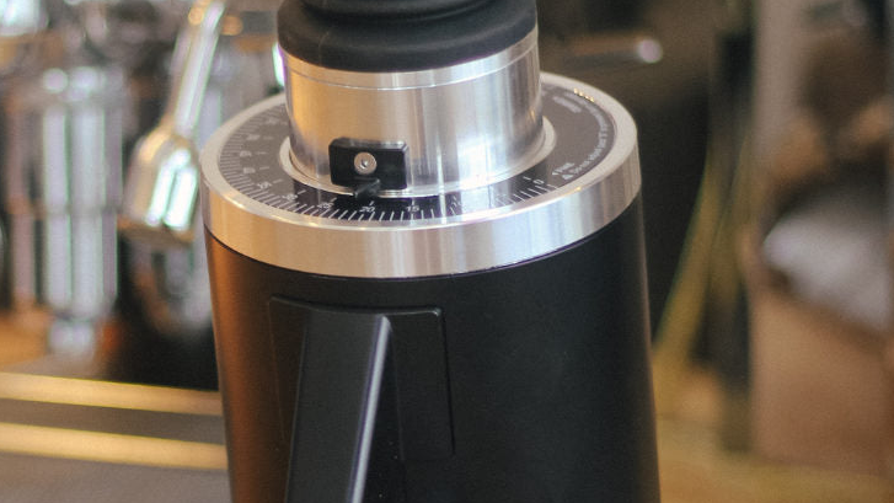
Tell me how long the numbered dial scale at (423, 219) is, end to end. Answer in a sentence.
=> In the real world, the longest dimension of the numbered dial scale at (423, 219) is about 10.8 cm.
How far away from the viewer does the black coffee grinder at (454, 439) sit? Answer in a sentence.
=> The distance between the lens and the black coffee grinder at (454, 439) is 85.1 cm.
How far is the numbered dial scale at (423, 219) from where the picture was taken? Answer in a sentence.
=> The numbered dial scale at (423, 219) is at a depth of 83.6 cm.
